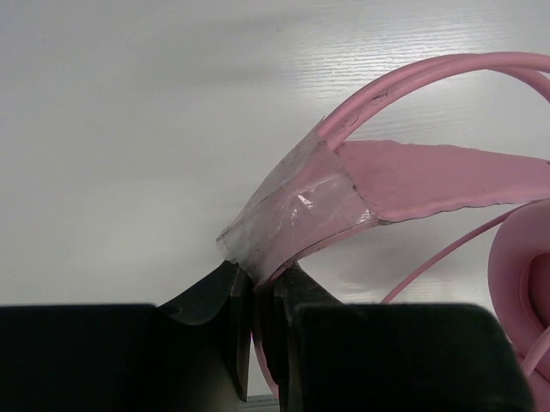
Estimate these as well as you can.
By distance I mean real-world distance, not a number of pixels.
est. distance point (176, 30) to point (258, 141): 12 centimetres.
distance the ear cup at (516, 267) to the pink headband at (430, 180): 11 centimetres.
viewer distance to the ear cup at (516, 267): 18 centimetres.
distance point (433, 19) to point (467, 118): 9 centimetres.
